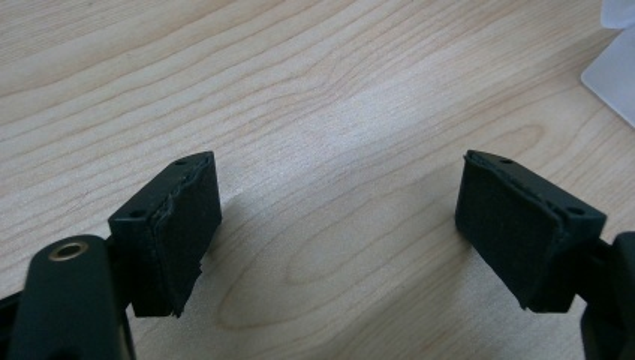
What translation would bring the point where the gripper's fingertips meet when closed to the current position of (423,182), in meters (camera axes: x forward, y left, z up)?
(0.000, -0.030, -0.005)

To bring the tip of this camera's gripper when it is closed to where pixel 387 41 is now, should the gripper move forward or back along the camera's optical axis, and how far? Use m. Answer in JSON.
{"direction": "forward", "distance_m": 0.026}

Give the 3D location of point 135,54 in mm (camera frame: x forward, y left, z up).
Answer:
(129, 73, 50)

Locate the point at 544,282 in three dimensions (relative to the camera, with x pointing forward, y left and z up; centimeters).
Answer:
(6.2, -4.3, -2.0)

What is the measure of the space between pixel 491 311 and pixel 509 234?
34 millimetres

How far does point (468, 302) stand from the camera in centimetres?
9.2

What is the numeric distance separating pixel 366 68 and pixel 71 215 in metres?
0.11

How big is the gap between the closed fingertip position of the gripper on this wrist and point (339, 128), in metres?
0.02

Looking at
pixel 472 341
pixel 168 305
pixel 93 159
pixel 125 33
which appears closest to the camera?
pixel 168 305

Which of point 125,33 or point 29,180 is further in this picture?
point 125,33

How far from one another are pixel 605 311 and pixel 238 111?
11.1 centimetres

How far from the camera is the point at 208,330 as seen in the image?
0.09 metres

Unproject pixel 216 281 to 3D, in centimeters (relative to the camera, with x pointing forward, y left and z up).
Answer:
(9.4, 2.9, -2.9)

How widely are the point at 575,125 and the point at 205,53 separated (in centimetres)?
14.3

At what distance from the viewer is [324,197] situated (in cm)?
10.5

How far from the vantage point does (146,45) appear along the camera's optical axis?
0.13 meters

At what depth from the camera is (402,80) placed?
12.5 cm

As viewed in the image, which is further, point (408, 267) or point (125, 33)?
point (125, 33)

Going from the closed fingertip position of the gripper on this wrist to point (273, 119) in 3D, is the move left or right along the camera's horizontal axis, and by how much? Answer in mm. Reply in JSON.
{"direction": "left", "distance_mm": 21}

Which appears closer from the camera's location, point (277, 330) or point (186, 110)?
point (277, 330)

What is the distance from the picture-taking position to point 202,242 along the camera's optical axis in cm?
8.1

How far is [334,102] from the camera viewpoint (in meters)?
0.12

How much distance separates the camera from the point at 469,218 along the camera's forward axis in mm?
88

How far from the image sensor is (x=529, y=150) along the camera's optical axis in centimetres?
11.3

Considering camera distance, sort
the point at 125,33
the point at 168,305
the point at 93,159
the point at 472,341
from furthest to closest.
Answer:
the point at 125,33 > the point at 93,159 > the point at 472,341 > the point at 168,305

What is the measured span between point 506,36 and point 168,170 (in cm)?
14.2

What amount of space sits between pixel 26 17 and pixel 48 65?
1.27 inches
